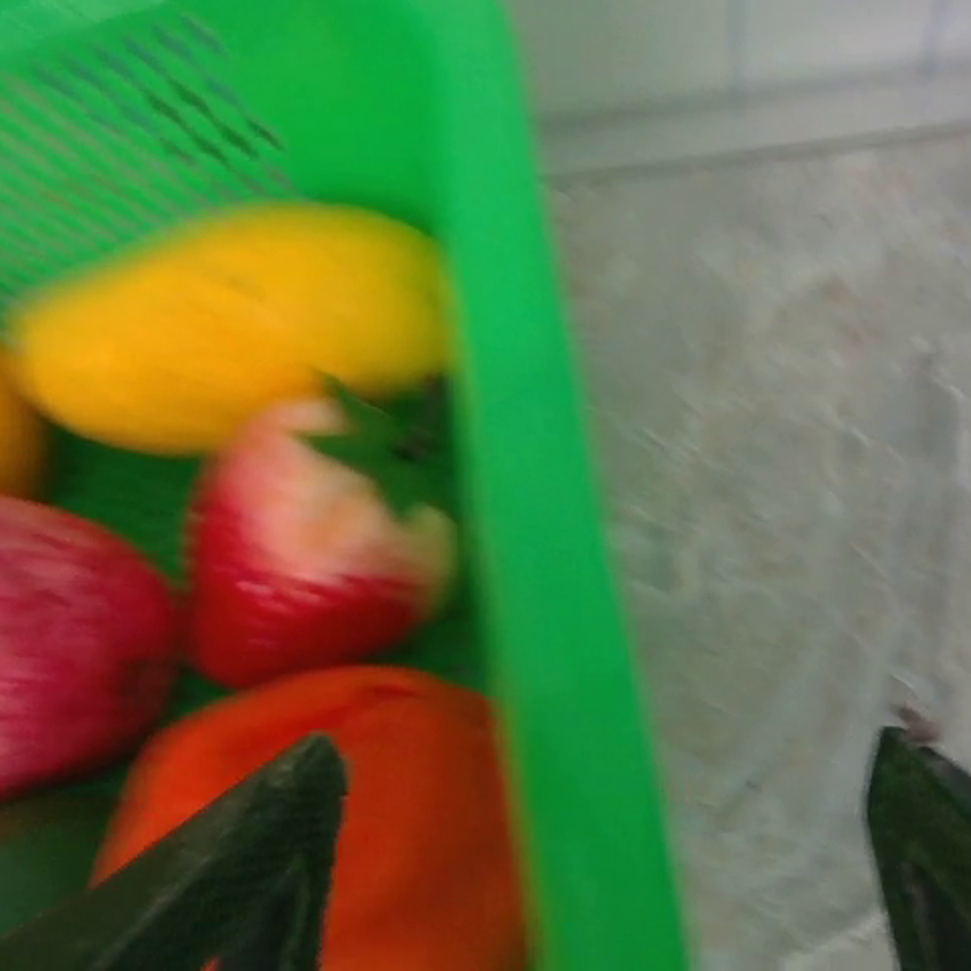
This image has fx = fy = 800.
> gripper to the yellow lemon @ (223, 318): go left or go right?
From what I can see, left.
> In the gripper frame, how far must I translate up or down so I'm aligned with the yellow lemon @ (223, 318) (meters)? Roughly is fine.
Move the gripper 0.03 meters up.
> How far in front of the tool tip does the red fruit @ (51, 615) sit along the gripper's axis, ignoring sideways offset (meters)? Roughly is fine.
0.06 meters more.
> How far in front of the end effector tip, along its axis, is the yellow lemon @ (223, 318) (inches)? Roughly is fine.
The yellow lemon @ (223, 318): 4 inches.
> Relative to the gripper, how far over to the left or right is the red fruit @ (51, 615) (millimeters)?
It's 110 millimeters to the left.
